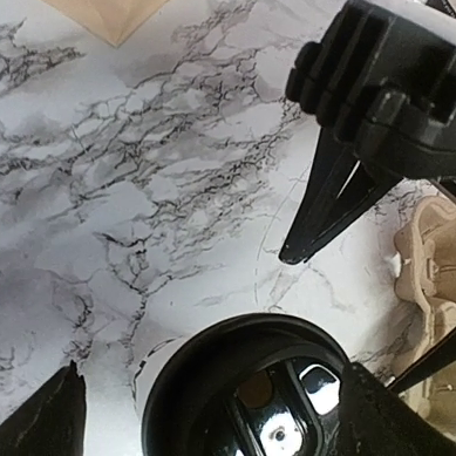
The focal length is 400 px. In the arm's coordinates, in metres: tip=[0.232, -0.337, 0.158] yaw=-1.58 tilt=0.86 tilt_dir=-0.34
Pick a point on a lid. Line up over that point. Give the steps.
Lid: at (253, 392)
Where the gripper would land: (178, 376)
Error right in the picture ~ 0.024 m
Error up in the picture ~ -0.007 m
Picture right, in the arm's axes = (cos(yaw), sin(yaw)) = (cos(-1.58), sin(-1.58)) = (-0.009, -1.000)
Picture up, in the arm's axes = (-sin(yaw), cos(yaw)) = (1.000, -0.009)
Move = error right * picture right + error up * picture up = 0.024 * (-0.009, -1.000) + (-0.007) * (1.000, -0.009) = (-0.007, -0.024) m
Goal = tip + move = (0.232, -0.337) + (-0.007, -0.024) = (0.225, -0.361) m
Length of the move = sqrt((-0.007)**2 + (-0.024)**2) = 0.025 m
Already lined up (within 0.02 m)? 0.025 >= 0.02, so no
